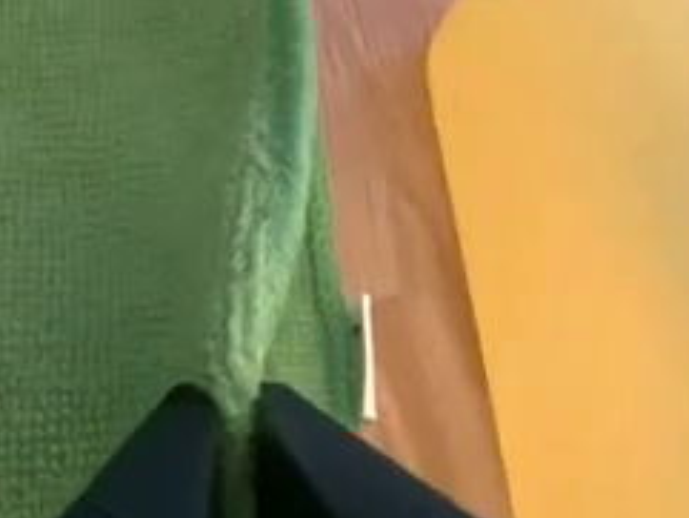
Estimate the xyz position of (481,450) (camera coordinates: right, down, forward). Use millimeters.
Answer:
(22, 32, 162)

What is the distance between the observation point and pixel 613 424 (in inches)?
5.68

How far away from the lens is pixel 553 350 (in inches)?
6.10

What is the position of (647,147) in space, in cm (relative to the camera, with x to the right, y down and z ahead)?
(4.1, -1.5, 13.9)

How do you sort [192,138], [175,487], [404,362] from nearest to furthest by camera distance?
[175,487] → [192,138] → [404,362]

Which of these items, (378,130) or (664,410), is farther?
(378,130)

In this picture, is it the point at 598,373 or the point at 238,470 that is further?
the point at 598,373

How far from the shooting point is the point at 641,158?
140 millimetres

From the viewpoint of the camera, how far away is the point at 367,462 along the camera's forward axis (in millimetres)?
84

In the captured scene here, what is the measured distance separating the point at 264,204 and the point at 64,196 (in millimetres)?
27

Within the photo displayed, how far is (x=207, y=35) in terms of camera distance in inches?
5.29

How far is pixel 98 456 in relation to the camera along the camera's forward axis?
10.8 cm

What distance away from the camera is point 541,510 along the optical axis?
0.515 feet

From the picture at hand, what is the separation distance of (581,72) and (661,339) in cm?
4.2

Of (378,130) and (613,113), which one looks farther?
(378,130)

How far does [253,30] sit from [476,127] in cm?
5.1

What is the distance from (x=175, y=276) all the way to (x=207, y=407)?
28 mm

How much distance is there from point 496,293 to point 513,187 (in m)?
0.018

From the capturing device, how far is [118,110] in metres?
0.126

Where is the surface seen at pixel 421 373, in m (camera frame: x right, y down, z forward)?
(0.012, 0.019, 0.162)

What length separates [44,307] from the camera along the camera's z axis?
0.113 m

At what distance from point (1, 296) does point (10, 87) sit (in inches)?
1.21

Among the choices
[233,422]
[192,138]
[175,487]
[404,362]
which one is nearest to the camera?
[175,487]
